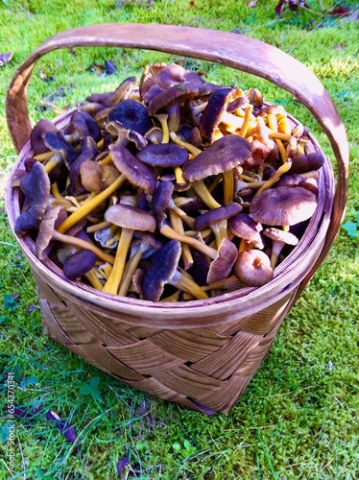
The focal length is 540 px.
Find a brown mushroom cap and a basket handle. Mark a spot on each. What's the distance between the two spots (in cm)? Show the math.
Brown mushroom cap: at (33, 199), depth ≈ 44.8 cm
Basket handle: at (209, 52), depth ≈ 38.9 cm
Difference in the image plane ≈ 17.5 cm
Depth difference = 44.8 - 38.9 = 5.9 cm
Distance = √(difference in the image plane² + depth difference²) = √(17.5² + 5.9²) = 18.5 cm
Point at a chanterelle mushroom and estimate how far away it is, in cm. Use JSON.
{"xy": [127, 233], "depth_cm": 44.5}
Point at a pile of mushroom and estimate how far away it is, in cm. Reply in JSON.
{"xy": [168, 187], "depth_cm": 43.5}
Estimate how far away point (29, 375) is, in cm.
55.7
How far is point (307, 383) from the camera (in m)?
0.551
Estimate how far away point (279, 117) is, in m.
0.550
